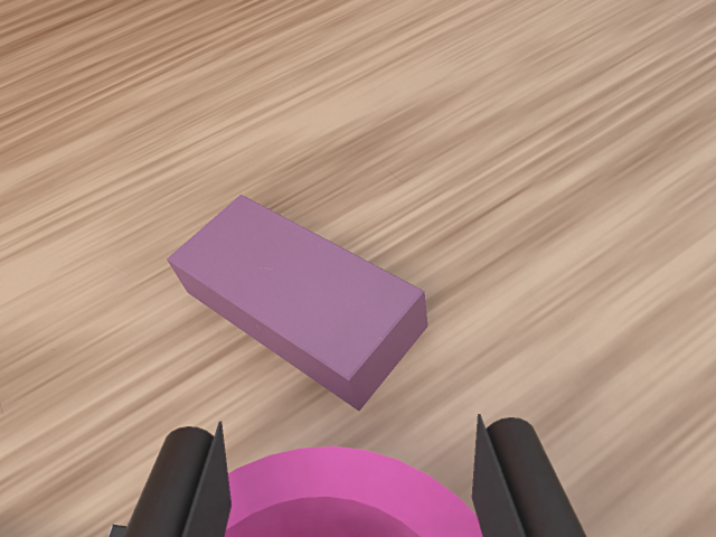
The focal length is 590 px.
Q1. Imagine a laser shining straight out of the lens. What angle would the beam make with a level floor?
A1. 50 deg

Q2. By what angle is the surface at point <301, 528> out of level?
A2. 90 deg

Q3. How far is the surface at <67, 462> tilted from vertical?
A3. 90 deg

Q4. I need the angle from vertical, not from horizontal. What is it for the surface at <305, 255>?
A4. 90 deg

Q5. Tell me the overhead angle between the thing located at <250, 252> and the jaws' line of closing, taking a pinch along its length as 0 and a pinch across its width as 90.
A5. 41 deg

